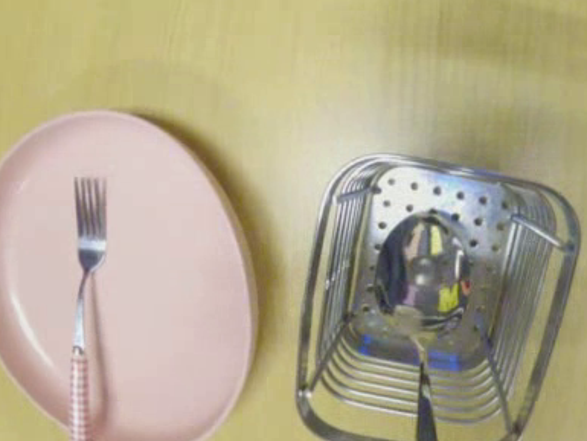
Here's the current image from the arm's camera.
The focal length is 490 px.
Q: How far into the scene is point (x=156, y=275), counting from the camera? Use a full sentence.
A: The estimated depth of point (x=156, y=275) from the camera is 26.3 centimeters.
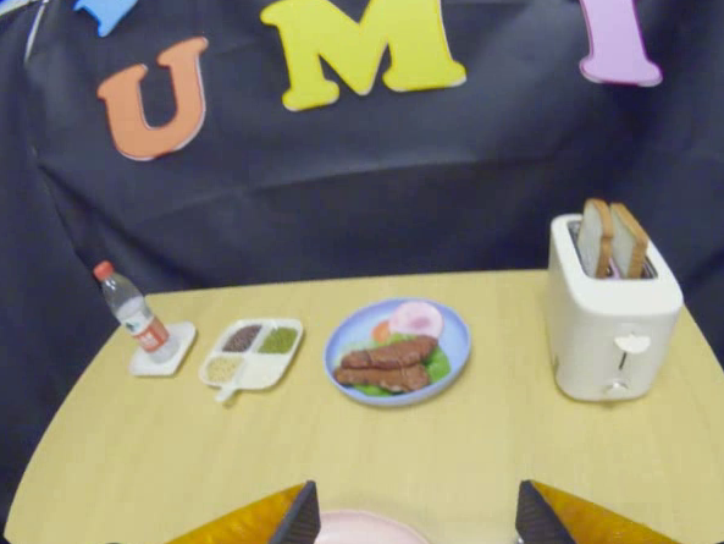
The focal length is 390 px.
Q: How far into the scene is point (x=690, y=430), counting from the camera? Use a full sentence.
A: The estimated depth of point (x=690, y=430) from the camera is 29.5 centimeters.
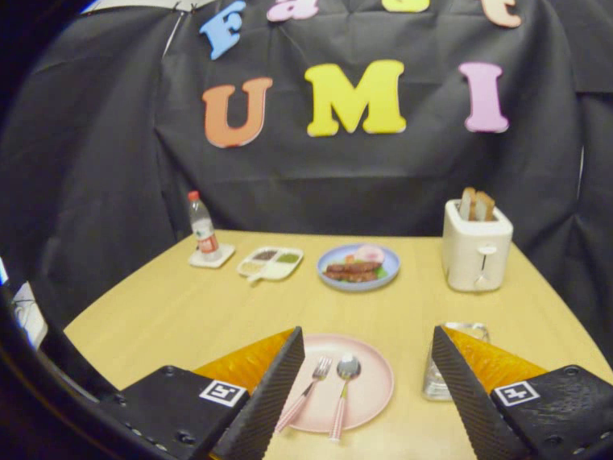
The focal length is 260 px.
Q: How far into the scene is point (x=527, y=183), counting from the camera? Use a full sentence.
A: The estimated depth of point (x=527, y=183) from the camera is 64.5 centimeters.
